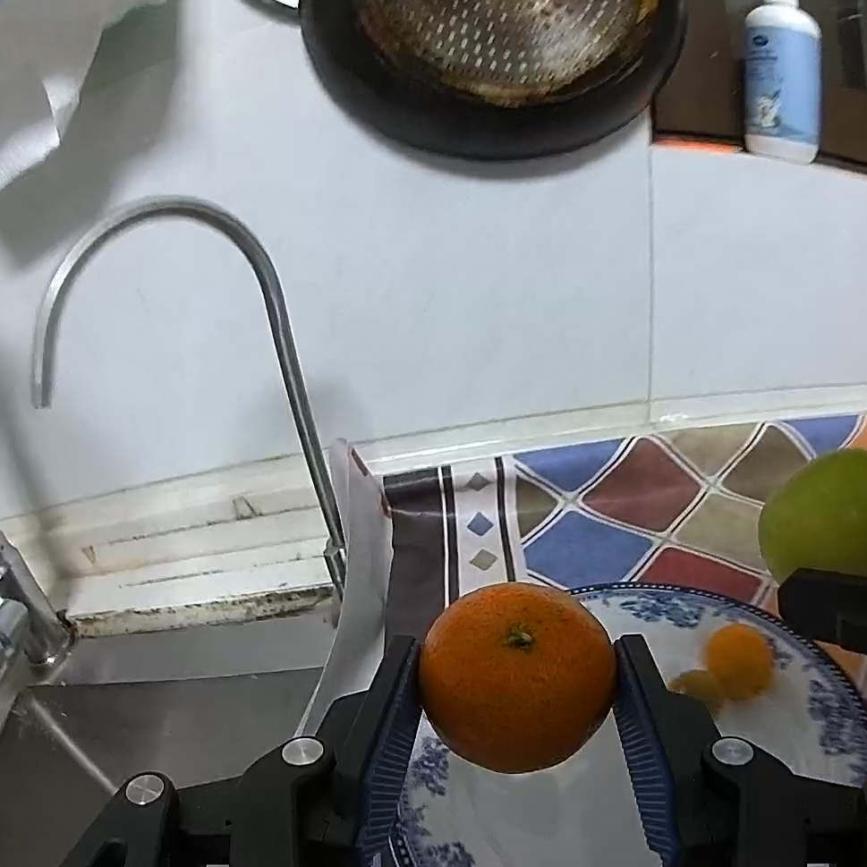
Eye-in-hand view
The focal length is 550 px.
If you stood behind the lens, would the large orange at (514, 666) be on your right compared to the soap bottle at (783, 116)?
no
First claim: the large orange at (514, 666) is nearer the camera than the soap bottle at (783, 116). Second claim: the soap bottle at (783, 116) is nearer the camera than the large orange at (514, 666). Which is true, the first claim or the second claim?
the first claim
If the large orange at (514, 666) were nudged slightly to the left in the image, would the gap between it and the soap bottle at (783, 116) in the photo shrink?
no
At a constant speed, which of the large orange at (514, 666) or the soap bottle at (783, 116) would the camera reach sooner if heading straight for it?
the large orange
